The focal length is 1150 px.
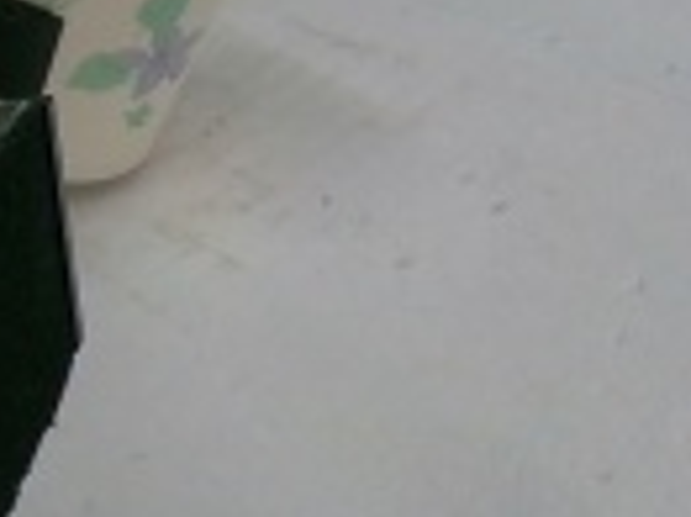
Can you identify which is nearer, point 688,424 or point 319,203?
point 688,424

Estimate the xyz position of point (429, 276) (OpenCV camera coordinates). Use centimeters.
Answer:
(2.0, 0.4, 27.4)

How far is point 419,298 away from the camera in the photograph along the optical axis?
0.881 ft

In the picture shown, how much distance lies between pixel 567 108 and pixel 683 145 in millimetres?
35

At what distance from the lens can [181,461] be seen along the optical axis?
0.766 feet

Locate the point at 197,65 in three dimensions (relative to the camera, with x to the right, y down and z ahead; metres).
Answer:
(-0.044, -0.059, 0.349)

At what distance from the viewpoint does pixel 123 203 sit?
0.298 meters

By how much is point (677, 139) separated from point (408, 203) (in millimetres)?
80

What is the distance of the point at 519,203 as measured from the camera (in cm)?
29.4

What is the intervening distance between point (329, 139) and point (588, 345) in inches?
3.97

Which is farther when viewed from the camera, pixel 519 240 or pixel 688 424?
pixel 519 240

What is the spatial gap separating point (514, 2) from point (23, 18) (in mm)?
181

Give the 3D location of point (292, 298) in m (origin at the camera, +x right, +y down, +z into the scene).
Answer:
(-0.012, 0.009, 0.270)

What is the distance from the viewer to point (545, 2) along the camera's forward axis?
375 millimetres

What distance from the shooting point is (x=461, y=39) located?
14.12 inches

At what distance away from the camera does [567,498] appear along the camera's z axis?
0.734ft

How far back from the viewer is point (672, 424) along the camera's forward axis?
0.237 metres

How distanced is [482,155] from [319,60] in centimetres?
6.9

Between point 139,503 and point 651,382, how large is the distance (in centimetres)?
11.0

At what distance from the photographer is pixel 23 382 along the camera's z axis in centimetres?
9.8
